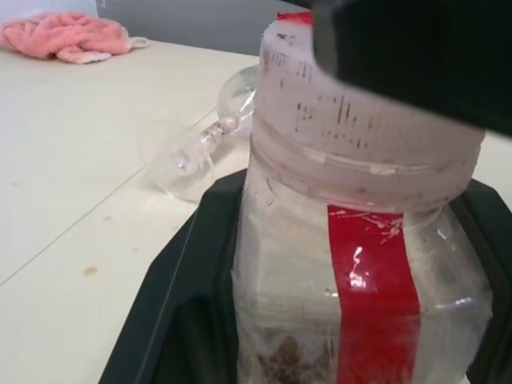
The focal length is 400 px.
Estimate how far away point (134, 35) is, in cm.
81.3
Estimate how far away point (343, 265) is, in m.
0.059
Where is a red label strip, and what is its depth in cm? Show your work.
Position in the image: (376, 284)
Edges: (339, 296), (416, 292)
Size in pixels = √((416 − 339)² + (296 − 292)²) = 77 px
Actual size ≈ 1.1 cm
Depth = focal length × actual size / size in pixels = 400 × 1.1 / 77 = 5.7 cm
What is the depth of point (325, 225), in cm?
6.2
